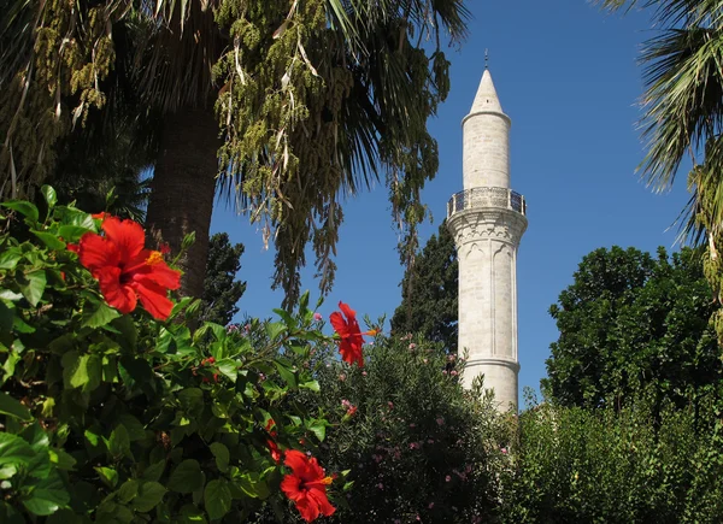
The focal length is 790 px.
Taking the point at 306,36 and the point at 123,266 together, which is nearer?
the point at 123,266

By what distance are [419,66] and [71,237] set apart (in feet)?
14.0

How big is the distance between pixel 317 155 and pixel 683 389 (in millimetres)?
15056

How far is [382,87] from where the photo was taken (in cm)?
583

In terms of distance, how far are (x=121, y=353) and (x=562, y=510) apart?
9.21 meters

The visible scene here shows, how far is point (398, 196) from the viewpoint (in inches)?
230

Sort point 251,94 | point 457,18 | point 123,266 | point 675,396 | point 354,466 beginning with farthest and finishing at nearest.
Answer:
point 675,396
point 354,466
point 457,18
point 251,94
point 123,266

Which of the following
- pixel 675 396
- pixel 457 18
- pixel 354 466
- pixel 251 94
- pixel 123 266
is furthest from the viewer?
pixel 675 396

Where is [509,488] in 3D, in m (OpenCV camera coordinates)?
(1.83, 2.81, 9.84)

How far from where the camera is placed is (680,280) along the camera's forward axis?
1922cm

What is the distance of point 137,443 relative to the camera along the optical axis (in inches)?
85.4

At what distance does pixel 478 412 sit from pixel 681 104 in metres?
4.16

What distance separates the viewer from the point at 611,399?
1345 cm

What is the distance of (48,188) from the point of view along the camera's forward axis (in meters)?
2.23

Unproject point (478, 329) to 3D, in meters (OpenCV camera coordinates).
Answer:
(3.81, 2.19, 25.73)

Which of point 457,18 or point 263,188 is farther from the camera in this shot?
point 457,18

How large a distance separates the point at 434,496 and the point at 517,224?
64.2 feet

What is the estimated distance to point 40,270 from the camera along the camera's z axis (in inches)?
75.1

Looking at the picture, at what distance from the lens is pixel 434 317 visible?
106ft

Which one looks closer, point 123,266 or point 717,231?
point 123,266

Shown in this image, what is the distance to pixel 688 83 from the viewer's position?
280 inches

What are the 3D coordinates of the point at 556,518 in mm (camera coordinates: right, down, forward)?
(2512, 3314, 10234)

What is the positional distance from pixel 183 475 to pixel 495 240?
2508cm
